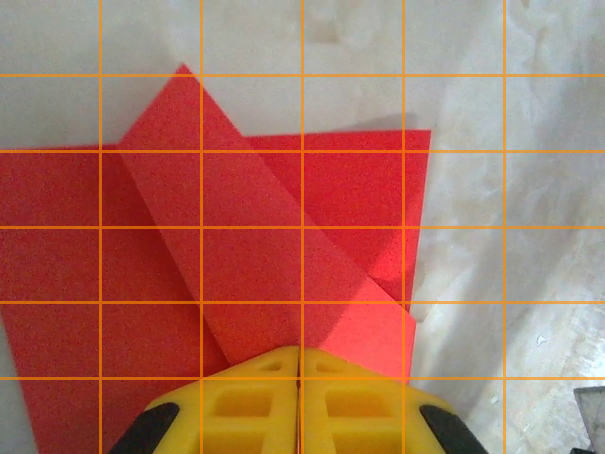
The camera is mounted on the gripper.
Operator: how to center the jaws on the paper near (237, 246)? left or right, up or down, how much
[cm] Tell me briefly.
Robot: Move 1 cm left and 4 cm up.
